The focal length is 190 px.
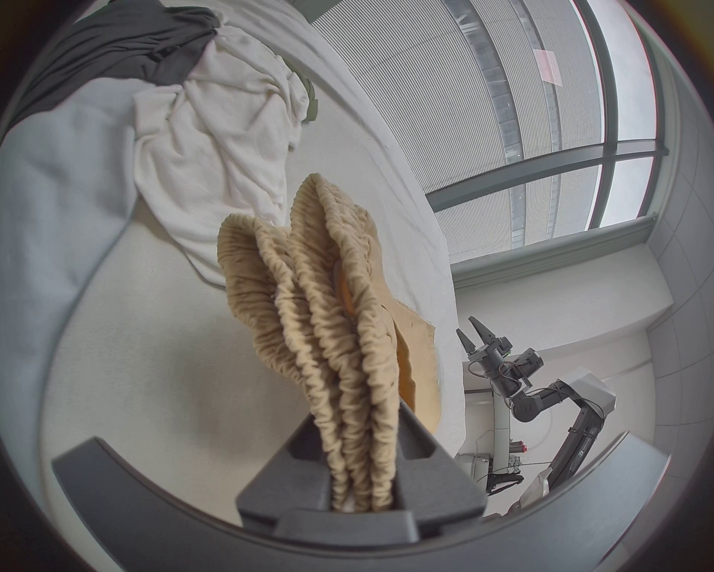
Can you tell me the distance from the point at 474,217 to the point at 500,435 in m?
2.262

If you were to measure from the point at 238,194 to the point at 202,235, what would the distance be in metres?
0.042

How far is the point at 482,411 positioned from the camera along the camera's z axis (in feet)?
5.942

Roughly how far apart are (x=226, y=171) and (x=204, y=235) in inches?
2.03

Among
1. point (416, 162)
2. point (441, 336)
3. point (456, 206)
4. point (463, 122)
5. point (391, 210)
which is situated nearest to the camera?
point (391, 210)

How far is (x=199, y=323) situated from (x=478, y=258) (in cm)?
195.2

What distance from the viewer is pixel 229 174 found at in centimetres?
11.3

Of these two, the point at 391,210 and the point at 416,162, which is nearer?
the point at 391,210

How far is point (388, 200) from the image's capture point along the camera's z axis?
0.435 m

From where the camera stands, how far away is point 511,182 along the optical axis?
973 mm

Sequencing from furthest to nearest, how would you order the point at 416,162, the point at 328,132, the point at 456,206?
1. the point at 456,206
2. the point at 416,162
3. the point at 328,132

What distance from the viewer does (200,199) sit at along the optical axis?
10.2 centimetres

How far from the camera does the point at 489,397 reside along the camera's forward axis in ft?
5.797

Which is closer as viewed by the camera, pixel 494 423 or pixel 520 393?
pixel 520 393

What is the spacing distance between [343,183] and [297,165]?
0.094m

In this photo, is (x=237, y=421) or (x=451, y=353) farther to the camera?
(x=451, y=353)

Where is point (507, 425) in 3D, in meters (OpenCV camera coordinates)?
(1.593, 1.462, 1.409)

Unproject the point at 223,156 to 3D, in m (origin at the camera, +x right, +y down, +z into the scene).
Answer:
(-0.096, -0.094, 0.106)

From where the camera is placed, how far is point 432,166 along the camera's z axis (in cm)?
111.6

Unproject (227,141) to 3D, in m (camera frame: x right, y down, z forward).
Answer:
(-0.092, -0.104, 0.101)

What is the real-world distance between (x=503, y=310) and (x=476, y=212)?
1.047 m

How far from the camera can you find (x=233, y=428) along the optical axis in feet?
0.315

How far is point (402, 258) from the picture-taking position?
424mm
